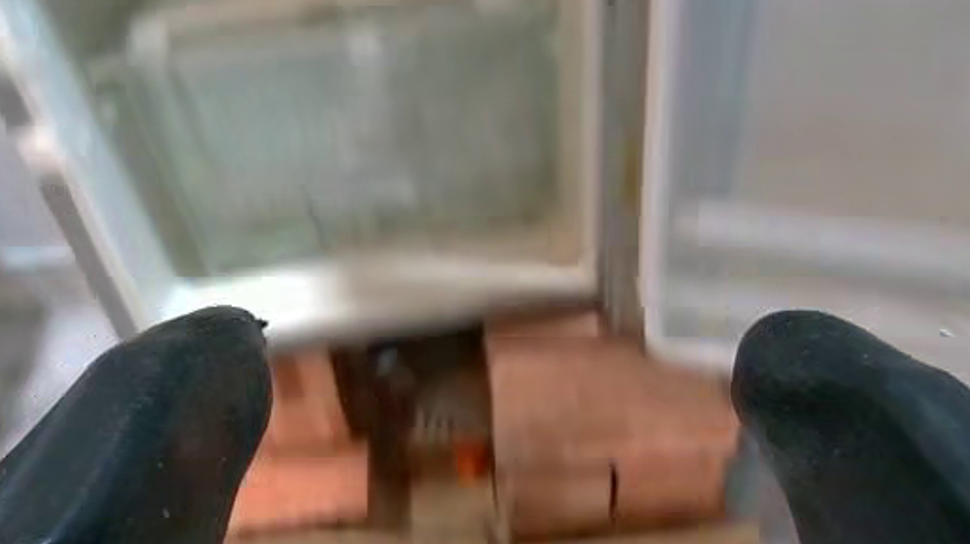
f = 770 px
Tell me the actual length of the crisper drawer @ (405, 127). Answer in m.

Approximately 0.348 m.

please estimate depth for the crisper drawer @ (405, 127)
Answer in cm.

Approximately 67.3 cm.

